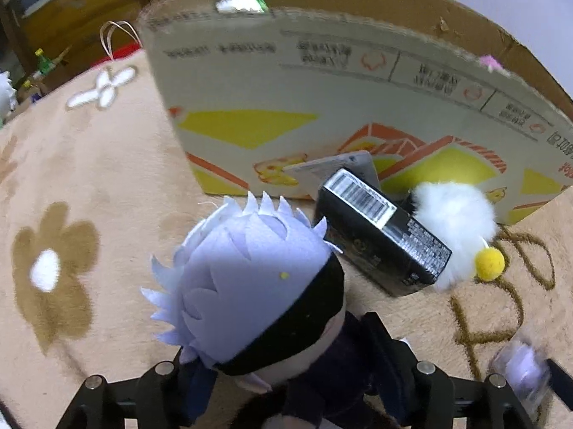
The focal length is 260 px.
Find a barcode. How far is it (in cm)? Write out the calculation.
Location: (355, 192)
Edges: (333, 176), (389, 219)
Span in the image = sqrt((389 - 333)^2 + (219 - 176)^2) = 71 px
Physical span ≈ 2.8 cm
Depth = focal length * physical span / span in the image = 260 * 2.8 / 71 = 10.3 cm
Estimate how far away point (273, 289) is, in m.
0.072
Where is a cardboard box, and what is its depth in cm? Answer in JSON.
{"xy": [259, 94], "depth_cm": 7.6}
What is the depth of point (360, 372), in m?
0.086
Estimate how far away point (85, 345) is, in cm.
10.5
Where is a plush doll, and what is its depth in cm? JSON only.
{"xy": [252, 301], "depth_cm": 7.1}
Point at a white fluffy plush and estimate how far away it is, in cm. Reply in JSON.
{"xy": [458, 213], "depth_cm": 9.8}
